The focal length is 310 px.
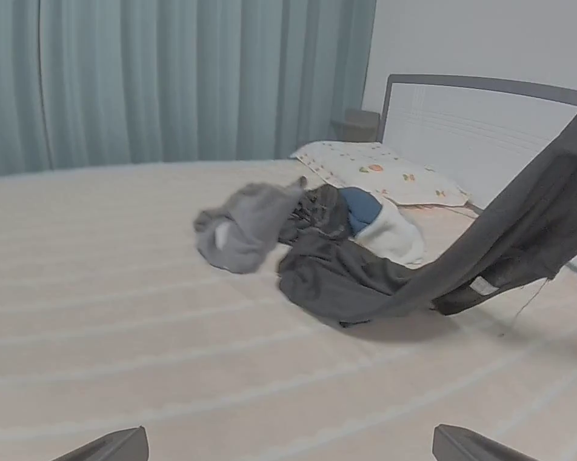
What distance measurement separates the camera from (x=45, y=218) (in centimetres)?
70.3

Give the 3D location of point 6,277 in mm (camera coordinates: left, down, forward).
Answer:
(519, 67, 452)

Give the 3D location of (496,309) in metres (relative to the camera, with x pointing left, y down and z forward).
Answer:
(-0.375, 0.130, 0.488)

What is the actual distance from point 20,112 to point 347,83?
1.76 metres

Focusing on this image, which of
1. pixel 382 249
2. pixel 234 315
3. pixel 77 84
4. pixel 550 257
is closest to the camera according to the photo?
pixel 550 257

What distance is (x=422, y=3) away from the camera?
3.961 ft

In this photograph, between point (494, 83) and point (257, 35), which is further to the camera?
point (257, 35)

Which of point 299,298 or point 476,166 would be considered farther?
point 476,166

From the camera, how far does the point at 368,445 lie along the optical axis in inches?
10.15

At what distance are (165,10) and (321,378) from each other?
1.69 m

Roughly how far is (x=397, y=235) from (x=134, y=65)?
4.808 feet

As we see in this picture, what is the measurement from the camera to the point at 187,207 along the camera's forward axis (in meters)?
0.81

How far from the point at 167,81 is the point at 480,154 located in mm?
1405

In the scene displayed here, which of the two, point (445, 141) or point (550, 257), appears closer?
point (550, 257)

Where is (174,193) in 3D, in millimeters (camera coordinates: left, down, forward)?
(342, -117, 926)

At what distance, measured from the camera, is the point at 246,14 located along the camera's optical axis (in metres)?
1.42

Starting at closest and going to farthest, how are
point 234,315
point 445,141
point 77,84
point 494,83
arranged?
point 234,315, point 494,83, point 445,141, point 77,84

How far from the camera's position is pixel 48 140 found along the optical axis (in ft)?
4.47

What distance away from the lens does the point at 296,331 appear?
1.347ft

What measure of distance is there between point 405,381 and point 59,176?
137.7cm

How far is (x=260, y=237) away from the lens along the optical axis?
571 millimetres

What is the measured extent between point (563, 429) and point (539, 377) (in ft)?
0.29

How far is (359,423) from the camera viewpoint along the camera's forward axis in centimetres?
28.2
